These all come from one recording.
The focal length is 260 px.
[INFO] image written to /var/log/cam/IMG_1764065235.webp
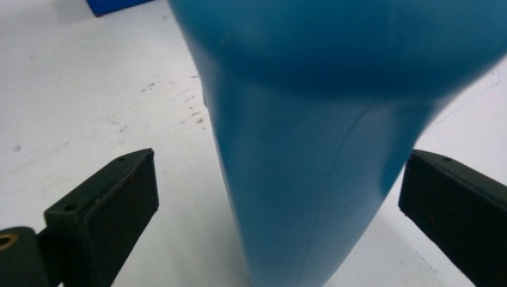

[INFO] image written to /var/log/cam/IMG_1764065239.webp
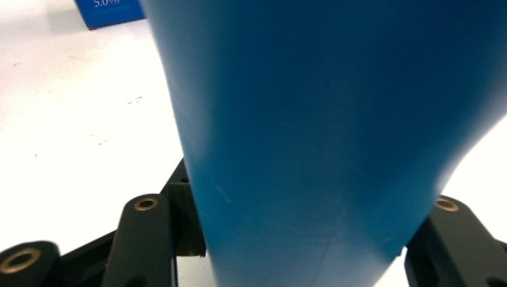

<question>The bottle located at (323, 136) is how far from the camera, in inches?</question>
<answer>roughly 1.6 in</answer>
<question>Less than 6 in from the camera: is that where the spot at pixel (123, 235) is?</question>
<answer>yep</answer>
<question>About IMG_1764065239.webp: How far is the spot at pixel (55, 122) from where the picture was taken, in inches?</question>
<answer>roughly 8.8 in</answer>
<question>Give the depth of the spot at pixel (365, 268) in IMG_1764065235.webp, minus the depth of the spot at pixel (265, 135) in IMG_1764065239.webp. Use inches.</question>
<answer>4.4 in</answer>
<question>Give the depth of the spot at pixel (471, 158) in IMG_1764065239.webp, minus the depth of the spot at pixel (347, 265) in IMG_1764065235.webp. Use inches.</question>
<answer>1.9 in</answer>
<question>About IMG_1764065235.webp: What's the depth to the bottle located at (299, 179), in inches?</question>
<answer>roughly 1.8 in</answer>
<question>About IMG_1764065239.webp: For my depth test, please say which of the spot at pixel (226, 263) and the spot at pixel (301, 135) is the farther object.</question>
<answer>the spot at pixel (226, 263)</answer>
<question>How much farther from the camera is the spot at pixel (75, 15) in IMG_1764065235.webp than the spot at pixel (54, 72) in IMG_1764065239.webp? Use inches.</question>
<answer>3.5 in</answer>
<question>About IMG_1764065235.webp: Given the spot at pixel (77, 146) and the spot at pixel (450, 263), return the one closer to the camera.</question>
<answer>the spot at pixel (450, 263)</answer>
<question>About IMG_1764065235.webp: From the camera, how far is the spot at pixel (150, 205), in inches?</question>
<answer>roughly 3.5 in</answer>
